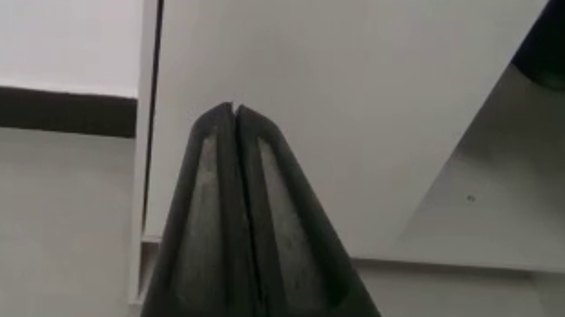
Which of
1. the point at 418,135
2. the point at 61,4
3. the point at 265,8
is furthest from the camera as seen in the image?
the point at 61,4

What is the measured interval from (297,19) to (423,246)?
29.3 cm

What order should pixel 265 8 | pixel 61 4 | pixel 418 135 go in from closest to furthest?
pixel 265 8 → pixel 418 135 → pixel 61 4

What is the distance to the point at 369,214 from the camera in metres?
0.481

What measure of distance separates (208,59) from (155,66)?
3.2 centimetres

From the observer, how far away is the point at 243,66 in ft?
1.167

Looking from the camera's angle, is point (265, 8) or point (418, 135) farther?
point (418, 135)

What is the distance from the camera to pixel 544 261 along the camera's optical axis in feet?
1.892

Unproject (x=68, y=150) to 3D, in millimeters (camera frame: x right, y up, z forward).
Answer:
(-245, 10, 646)

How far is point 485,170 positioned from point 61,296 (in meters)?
0.437

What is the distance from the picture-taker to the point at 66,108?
0.637m

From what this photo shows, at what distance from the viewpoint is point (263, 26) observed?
33.6 cm

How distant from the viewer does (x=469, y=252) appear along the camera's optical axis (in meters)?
0.566

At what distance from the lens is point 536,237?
1.937 ft

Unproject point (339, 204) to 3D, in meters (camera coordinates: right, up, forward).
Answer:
(0.041, -0.035, 0.466)

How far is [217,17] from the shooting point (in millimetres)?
328

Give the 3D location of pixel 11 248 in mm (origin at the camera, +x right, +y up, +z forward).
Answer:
(-276, -92, 569)

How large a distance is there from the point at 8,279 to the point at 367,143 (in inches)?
14.77

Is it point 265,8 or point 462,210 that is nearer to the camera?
point 265,8

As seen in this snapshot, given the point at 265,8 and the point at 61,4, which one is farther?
the point at 61,4

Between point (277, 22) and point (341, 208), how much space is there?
0.601 feet

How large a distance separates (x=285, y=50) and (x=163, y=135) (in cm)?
10.2

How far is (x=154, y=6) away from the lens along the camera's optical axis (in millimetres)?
315
